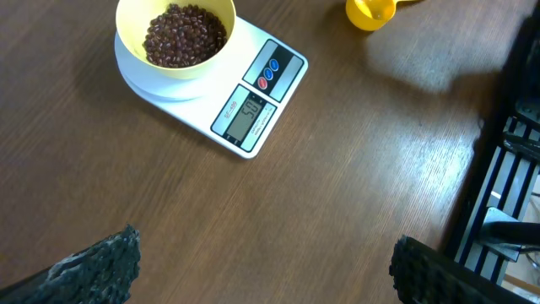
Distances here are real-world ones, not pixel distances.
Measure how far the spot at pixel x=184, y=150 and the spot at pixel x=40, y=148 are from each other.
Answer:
6.7 inches or so.
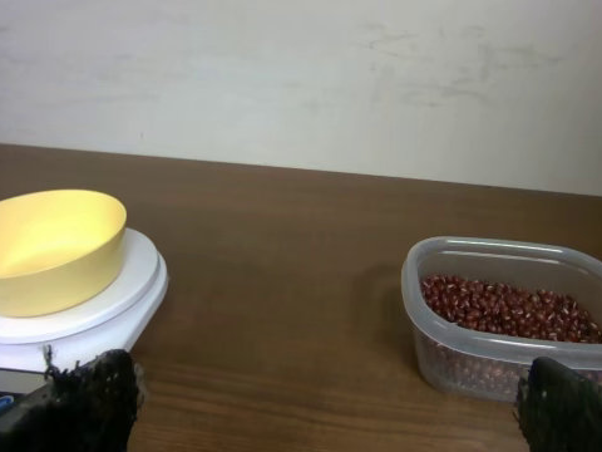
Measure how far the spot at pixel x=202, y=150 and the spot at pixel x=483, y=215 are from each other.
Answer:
16.6 inches or so.
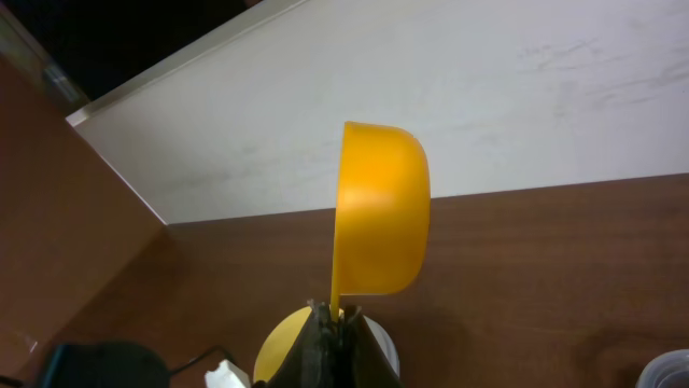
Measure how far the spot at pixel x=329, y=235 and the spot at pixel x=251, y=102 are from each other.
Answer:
11.2 inches or so.
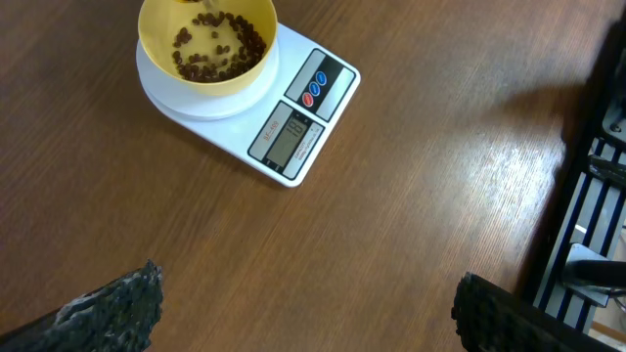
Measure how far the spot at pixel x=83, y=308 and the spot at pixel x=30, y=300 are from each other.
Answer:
12.9 inches or so.
